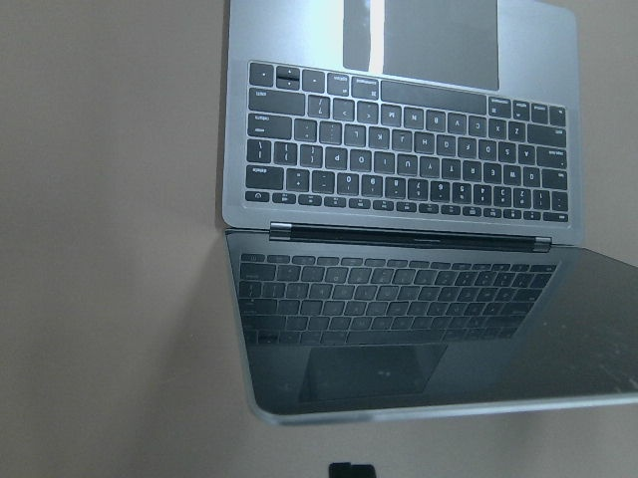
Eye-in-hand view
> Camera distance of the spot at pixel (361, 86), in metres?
roughly 0.352 m
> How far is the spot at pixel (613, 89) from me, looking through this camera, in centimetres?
roughly 43.1 cm
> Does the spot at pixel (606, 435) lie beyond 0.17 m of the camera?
yes
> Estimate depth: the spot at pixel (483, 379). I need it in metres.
roughly 0.159 m
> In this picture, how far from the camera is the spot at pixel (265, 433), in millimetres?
roughly 323 mm
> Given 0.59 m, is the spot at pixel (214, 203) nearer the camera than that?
yes
